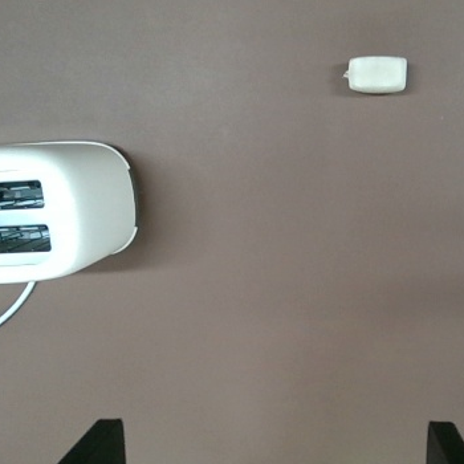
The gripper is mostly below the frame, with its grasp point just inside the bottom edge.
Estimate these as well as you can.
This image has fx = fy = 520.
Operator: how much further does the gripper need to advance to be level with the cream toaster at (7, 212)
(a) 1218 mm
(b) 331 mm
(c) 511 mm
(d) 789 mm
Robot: b
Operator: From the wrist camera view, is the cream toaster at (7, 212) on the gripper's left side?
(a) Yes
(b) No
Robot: a
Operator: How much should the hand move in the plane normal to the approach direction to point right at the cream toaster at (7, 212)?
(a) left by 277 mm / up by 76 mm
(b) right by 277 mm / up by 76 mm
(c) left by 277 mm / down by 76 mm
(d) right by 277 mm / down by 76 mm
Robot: a
